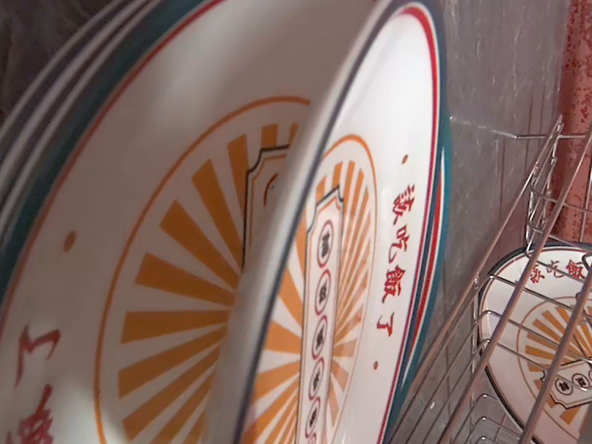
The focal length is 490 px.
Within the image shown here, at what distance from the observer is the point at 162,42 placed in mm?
85

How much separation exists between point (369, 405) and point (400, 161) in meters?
0.094

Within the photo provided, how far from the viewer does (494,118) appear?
0.372 m

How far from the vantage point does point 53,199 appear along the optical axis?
7.5cm

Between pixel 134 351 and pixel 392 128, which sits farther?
pixel 392 128

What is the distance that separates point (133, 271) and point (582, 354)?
36.6 centimetres

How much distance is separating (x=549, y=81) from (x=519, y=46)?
0.363 ft

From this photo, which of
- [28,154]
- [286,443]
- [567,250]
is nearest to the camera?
[28,154]

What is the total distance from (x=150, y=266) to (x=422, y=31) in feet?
0.349

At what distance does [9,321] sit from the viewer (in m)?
0.074

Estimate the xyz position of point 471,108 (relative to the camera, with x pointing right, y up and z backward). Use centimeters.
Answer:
(10.6, 6.6, -32.9)

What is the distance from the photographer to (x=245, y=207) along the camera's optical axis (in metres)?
0.124

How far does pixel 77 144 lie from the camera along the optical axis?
7.6cm

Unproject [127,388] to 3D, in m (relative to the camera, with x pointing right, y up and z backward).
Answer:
(-0.038, -0.035, -0.105)

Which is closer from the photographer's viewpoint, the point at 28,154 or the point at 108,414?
the point at 28,154

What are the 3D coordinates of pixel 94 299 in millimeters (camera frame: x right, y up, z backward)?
(-40, -14, -93)

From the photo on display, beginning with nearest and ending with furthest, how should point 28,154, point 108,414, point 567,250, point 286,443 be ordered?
point 28,154 < point 108,414 < point 286,443 < point 567,250

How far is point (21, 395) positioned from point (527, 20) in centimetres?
39.8

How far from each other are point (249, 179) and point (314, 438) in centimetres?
10.1

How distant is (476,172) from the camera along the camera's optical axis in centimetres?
36.5

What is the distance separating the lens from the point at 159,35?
84mm

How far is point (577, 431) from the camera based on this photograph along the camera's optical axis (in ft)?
1.117

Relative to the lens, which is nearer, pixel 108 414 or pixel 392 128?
pixel 108 414
